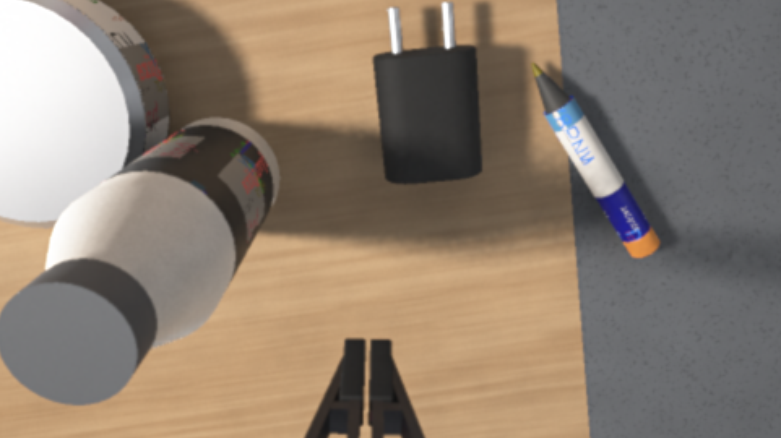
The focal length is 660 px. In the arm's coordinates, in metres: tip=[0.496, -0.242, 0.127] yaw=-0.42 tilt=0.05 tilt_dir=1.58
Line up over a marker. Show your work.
Marker: at (596, 166)
Spot straight below the gripper: (376, 220)
Error right in the image ≈ 0.083 m
Error up in the image ≈ 0.029 m
Image right, in the arm's axes = (cos(yaw), sin(yaw)) = (cos(-0.42), sin(-0.42)) = (0.913, -0.408)
Image up, in the arm's axes = (-sin(yaw), cos(yaw)) = (0.408, 0.913)
Move = error right × image right + error up × image up = 0.083 × (0.913, -0.408) + 0.029 × (0.408, 0.913) = (0.088, -0.007) m
Goal = tip + move = (0.496, -0.242) + (0.088, -0.007) = (0.584, -0.249) m
Distance to move = √(0.088² + (-0.007)²) = 0.088 m
Lined up to begin with (within 0.02 m)? 0.088 ≥ 0.02, so no
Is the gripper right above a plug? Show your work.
Plug: at (429, 107)
Spot straight below the gripper: (376, 220)
Error right in the image ≈ 0.017 m
Error up in the image ≈ 0.052 m
Image right, in the arm's axes = (cos(yaw), sin(yaw)) = (cos(-0.42), sin(-0.42)) = (0.913, -0.408)
Image up, in the arm's axes = (-sin(yaw), cos(yaw)) = (0.408, 0.913)
Move = error right × image right + error up × image up = 0.017 × (0.913, -0.408) + 0.052 × (0.408, 0.913) = (0.037, 0.041) m
Goal = tip + move = (0.496, -0.242) + (0.037, 0.041) = (0.533, -0.201) m
Distance to move = √(0.037² + 0.041²) = 0.055 m
Lined up (within 0.02 m)? 0.055 ≥ 0.02, so no
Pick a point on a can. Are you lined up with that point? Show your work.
Can: at (38, 98)
Spot straight below the gripper: (376, 220)
Error right in the image ≈ -0.116 m
Error up in the image ≈ 0.051 m
Image right, in the arm's axes = (cos(yaw), sin(yaw)) = (cos(-0.42), sin(-0.42)) = (0.913, -0.408)
Image up, in the arm's axes = (-sin(yaw), cos(yaw)) = (0.408, 0.913)
Move = error right × image right + error up × image up = -0.116 × (0.913, -0.408) + 0.051 × (0.408, 0.913) = (-0.085, 0.094) m
Goal = tip + move = (0.496, -0.242) + (-0.085, 0.094) = (0.411, -0.148) m
Distance to move = √((-0.085)² + 0.094²) = 0.127 m
Lined up (within 0.02 m)? 0.127 ≥ 0.02, so no
